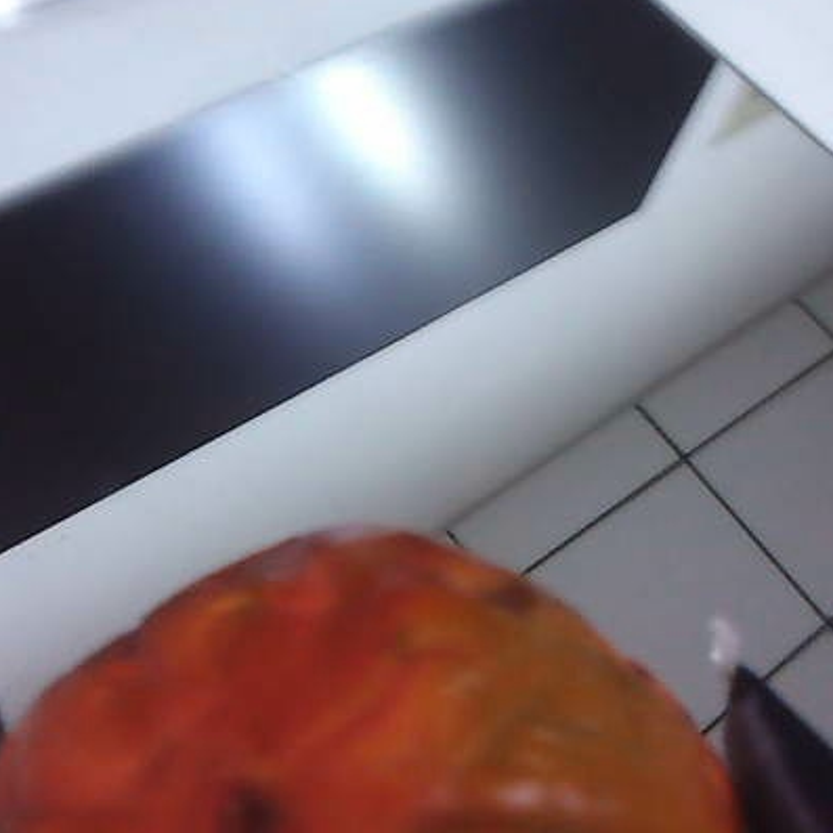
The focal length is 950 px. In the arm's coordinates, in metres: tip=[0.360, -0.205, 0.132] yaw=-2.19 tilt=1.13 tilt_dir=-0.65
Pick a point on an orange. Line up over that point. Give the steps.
Orange: at (357, 695)
Where the gripper would land: (354, 713)
Gap right in the image ≈ 0.001 m
Gap up in the image ≈ -0.004 m
Image right, in the arm's axes = (cos(yaw), sin(yaw)) = (cos(-2.19), sin(-2.19)) = (-0.580, -0.814)
Image up, in the arm's axes = (-sin(yaw), cos(yaw)) = (0.814, -0.580)
Move = gap right × image right + gap up × image up = 0.001 × (-0.580, -0.814) + (-0.004) × (0.814, -0.580) = (-0.004, 0.002) m
Target = tip + move = (0.360, -0.205) + (-0.004, 0.002) = (0.356, -0.203) m
Distance to move = √((-0.004)² + 0.002²) = 0.004 m
Already lined up (within 0.02 m)? 0.004 < 0.02, so yes
